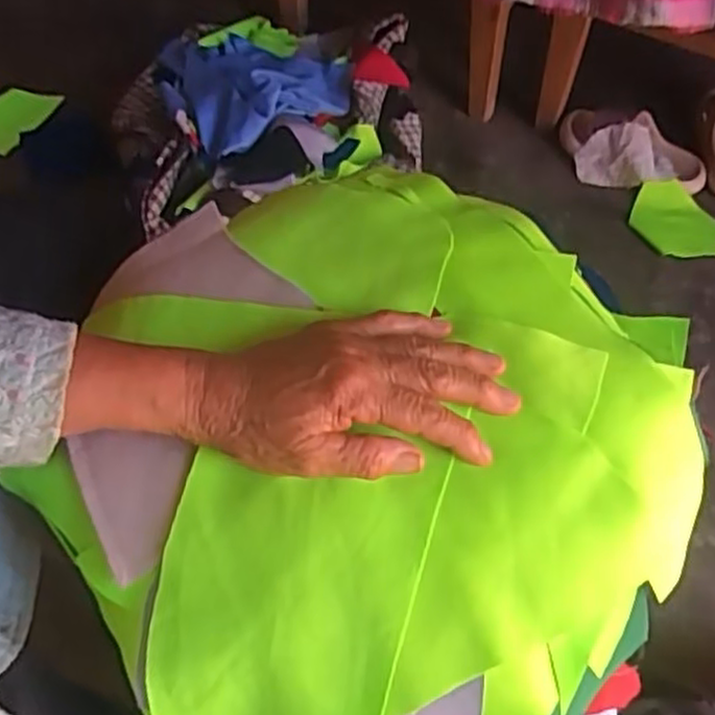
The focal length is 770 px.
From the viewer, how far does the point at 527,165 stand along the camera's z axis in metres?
1.16

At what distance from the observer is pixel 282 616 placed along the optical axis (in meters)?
0.38

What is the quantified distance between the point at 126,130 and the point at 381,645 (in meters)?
0.96

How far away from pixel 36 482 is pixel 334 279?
0.658ft

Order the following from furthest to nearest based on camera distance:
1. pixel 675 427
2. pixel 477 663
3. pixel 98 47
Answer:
pixel 98 47
pixel 675 427
pixel 477 663

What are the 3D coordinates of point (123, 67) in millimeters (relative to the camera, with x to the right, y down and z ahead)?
(-437, -548, 1492)

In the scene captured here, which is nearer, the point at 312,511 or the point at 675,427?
the point at 312,511

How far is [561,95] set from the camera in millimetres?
1103

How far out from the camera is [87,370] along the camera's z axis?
0.38 m

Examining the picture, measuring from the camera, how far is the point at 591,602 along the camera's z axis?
0.38 meters

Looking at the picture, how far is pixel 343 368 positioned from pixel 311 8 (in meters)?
1.18

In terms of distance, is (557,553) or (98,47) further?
(98,47)

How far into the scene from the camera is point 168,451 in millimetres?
417

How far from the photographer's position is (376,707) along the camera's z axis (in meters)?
0.37

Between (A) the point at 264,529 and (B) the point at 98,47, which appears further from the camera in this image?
(B) the point at 98,47

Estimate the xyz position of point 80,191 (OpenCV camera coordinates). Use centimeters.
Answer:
(-41.1, -24.9, 119.0)

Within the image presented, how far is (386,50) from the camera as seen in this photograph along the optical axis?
113.7 centimetres

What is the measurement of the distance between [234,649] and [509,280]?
25.1 cm

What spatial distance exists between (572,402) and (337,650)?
176 mm

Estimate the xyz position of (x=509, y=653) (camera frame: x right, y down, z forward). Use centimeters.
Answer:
(7.4, 14.2, 36.8)

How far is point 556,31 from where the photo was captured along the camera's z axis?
98.7cm

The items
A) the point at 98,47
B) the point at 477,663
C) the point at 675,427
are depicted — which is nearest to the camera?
the point at 477,663

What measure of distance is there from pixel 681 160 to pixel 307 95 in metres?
0.55
